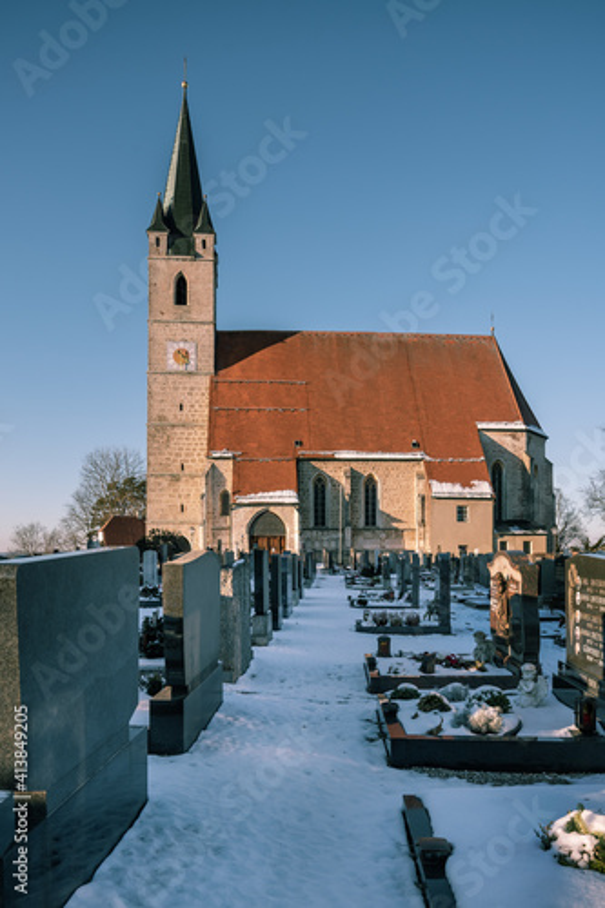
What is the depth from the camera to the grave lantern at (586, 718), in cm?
575.4
